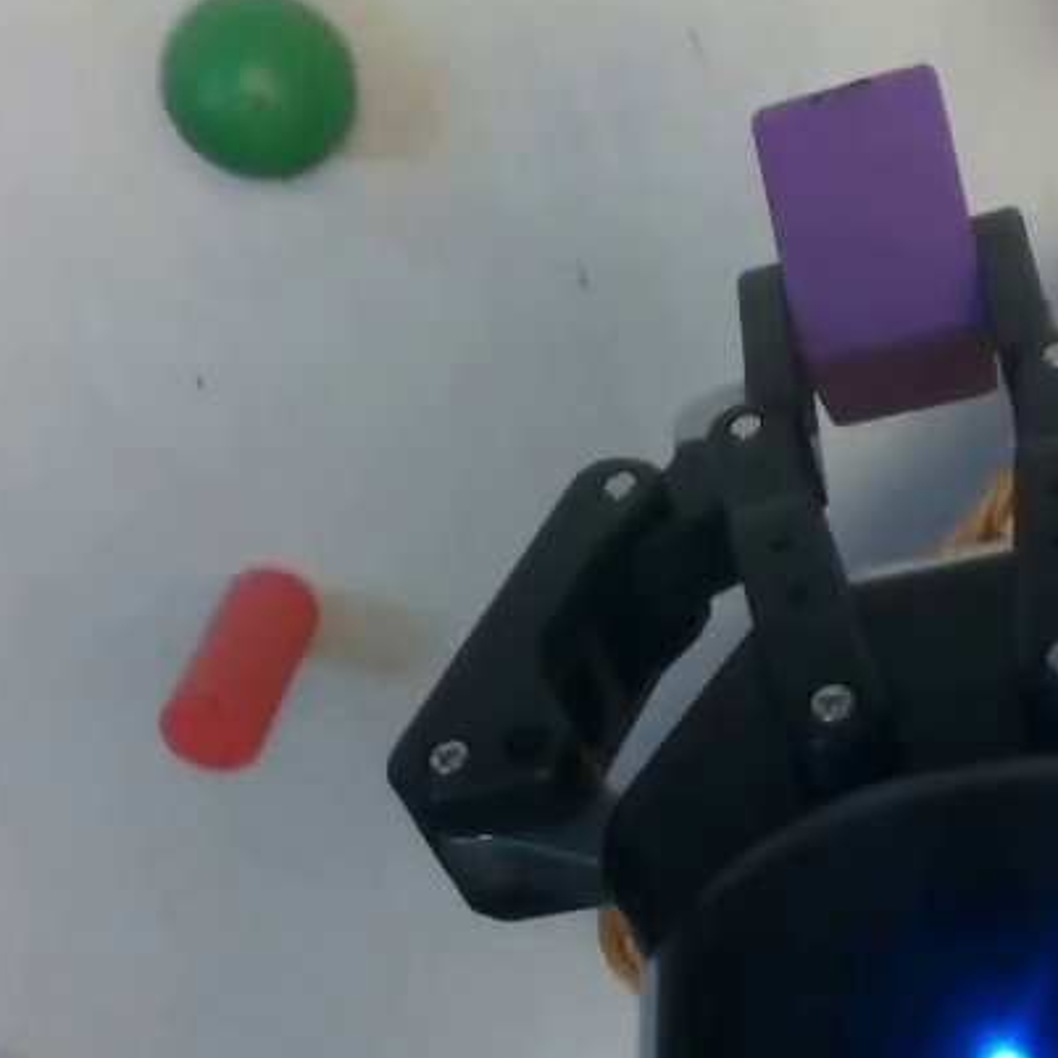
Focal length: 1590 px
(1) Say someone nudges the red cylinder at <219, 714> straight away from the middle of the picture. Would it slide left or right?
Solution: left
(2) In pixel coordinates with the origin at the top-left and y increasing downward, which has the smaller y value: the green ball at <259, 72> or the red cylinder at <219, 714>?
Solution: the green ball
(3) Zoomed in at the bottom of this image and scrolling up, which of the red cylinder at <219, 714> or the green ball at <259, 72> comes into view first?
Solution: the red cylinder
